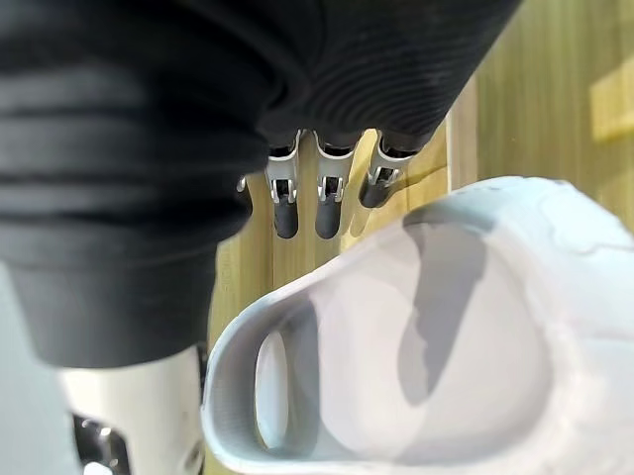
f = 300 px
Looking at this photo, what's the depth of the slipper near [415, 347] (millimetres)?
About 126 millimetres.
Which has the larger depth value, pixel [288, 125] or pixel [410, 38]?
Pixel [288, 125].
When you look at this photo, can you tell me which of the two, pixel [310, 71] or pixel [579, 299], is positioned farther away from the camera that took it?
Pixel [579, 299].
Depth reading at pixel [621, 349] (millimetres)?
About 85 millimetres.
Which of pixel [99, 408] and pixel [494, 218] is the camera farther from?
Pixel [494, 218].
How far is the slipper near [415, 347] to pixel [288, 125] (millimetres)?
About 103 millimetres.
